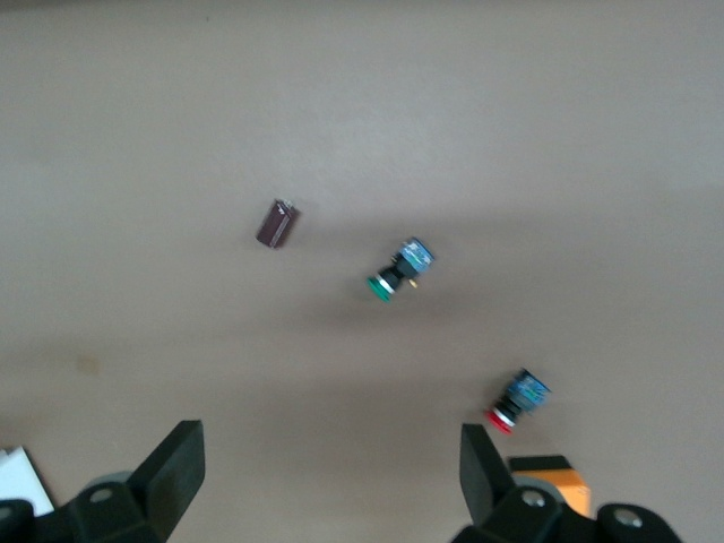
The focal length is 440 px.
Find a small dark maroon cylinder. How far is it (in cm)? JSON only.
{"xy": [283, 215], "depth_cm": 49.3}
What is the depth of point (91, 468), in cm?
59.4
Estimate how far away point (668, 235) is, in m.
0.510
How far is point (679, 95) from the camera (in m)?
0.480
